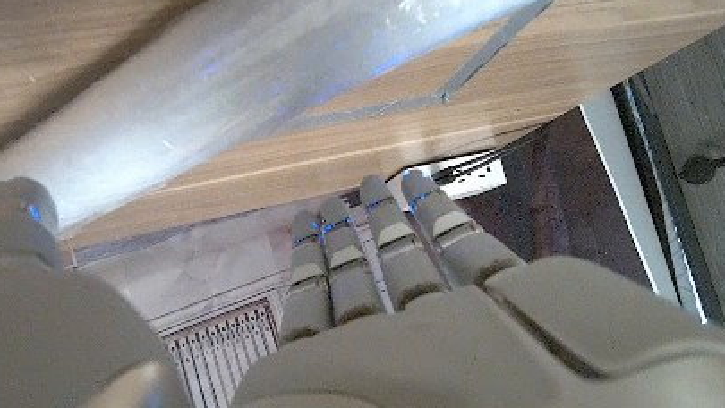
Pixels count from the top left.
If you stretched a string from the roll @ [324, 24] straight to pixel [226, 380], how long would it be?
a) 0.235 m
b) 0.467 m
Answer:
b) 0.467 m
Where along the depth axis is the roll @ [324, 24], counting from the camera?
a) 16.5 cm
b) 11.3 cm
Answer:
b) 11.3 cm
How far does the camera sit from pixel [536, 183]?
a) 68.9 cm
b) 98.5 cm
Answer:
a) 68.9 cm
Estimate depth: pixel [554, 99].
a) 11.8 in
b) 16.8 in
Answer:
b) 16.8 in
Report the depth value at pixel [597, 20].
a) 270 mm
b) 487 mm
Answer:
a) 270 mm
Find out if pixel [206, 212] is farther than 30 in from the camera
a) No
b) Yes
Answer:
a) No
